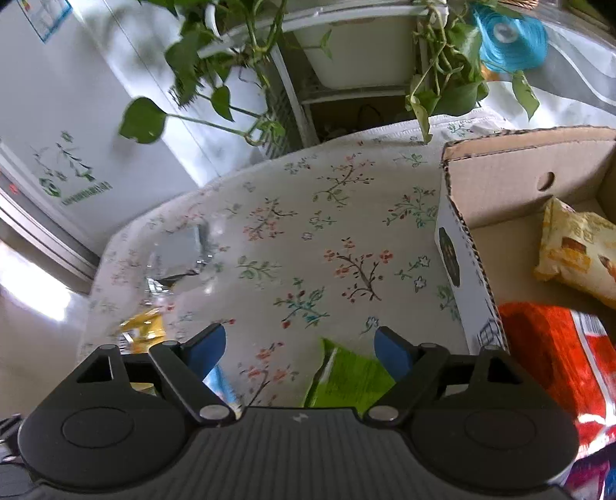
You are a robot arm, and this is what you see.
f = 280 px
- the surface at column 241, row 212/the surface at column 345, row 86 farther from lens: The surface at column 345, row 86.
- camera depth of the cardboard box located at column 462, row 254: 14 centimetres.
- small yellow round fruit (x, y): Not in view.
